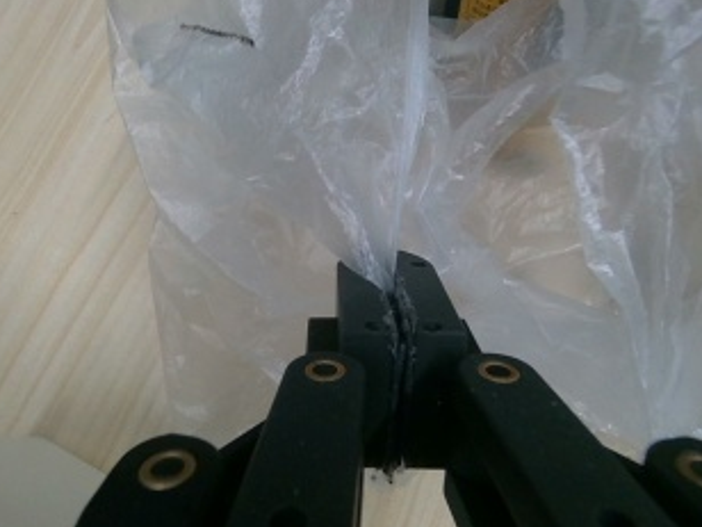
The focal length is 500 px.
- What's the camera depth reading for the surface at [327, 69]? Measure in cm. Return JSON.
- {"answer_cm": 13.7}
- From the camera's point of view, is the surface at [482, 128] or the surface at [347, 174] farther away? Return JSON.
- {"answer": "surface at [482, 128]"}
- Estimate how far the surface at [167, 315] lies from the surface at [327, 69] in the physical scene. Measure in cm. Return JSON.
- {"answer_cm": 11.4}
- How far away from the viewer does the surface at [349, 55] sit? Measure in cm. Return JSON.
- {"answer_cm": 13.7}
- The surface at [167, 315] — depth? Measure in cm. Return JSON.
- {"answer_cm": 19.3}
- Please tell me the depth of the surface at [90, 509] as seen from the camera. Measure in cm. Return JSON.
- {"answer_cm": 5.0}
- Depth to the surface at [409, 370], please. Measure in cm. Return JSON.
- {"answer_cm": 8.1}
